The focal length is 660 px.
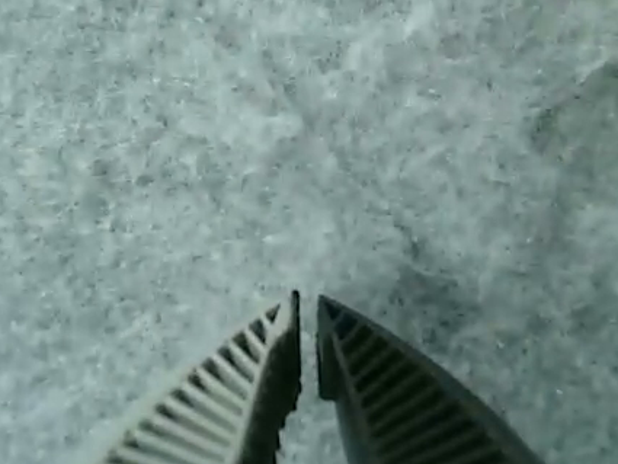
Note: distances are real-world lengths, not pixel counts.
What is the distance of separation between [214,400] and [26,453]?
74 mm

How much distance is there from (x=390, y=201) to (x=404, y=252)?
1.2cm

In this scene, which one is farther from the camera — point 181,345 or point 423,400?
point 181,345

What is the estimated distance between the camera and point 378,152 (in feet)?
0.493

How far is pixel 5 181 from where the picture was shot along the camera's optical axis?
6.59 inches

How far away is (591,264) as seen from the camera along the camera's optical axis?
136 mm

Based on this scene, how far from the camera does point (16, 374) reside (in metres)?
0.157

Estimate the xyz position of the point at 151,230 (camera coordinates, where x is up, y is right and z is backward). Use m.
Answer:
(0.000, -0.036, -0.157)

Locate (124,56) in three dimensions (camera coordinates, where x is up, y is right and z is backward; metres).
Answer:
(0.043, -0.045, -0.168)

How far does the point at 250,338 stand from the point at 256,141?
0.057 meters

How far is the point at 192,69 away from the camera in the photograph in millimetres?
163

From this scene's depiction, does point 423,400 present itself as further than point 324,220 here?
No

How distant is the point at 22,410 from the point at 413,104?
0.113 metres

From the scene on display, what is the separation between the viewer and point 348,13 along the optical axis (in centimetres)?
15.8

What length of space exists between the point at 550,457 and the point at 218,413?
0.073 m

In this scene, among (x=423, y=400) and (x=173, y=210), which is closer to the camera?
(x=423, y=400)

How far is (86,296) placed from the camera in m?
0.158

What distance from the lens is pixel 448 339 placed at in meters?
0.139

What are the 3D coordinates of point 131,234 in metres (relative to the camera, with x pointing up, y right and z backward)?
(-0.001, -0.041, -0.158)

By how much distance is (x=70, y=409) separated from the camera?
0.153 metres
